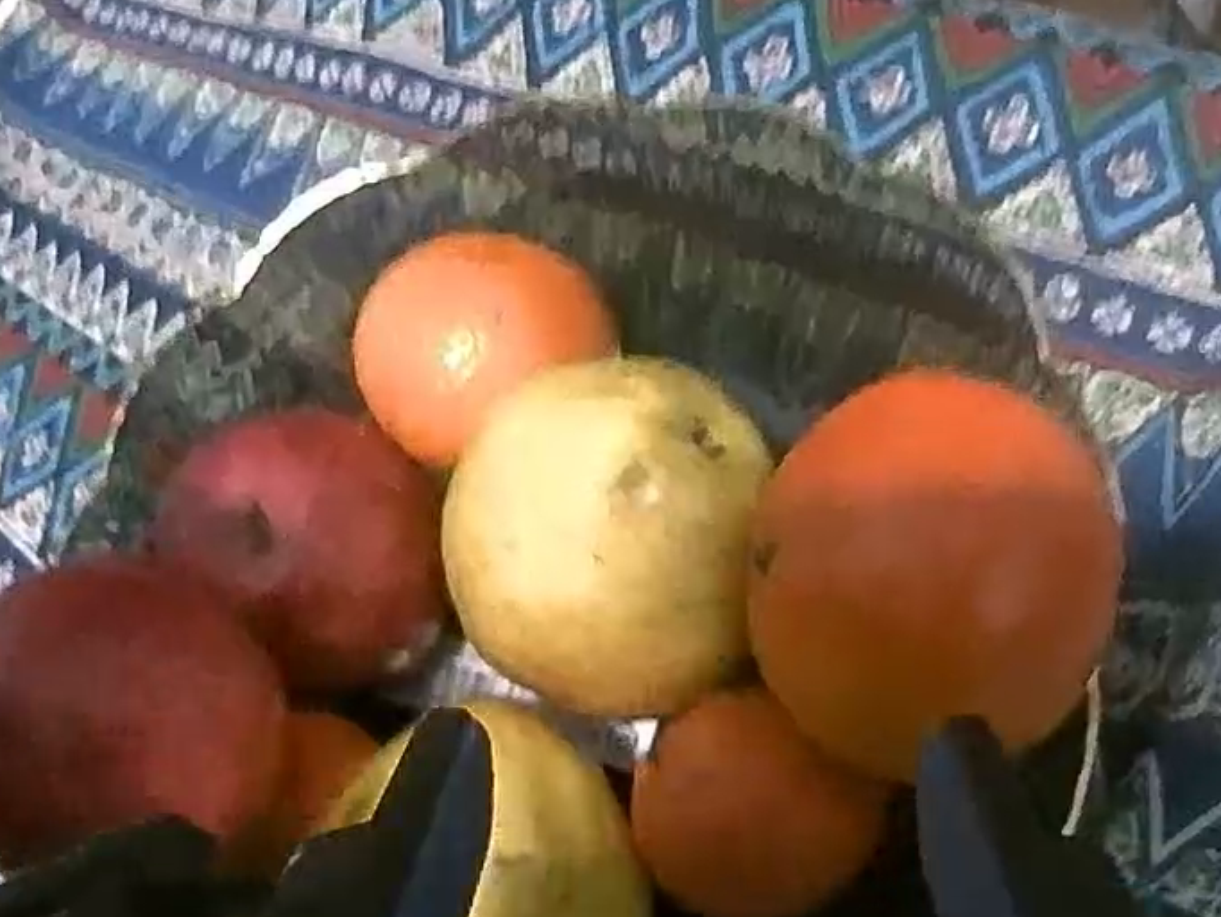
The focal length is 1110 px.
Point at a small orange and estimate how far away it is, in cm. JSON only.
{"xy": [756, 803], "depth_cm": 18.8}
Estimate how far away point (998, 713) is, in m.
0.16
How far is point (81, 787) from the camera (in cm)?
17.0
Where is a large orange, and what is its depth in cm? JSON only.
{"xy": [933, 597], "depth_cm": 15.8}
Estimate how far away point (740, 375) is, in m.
0.28
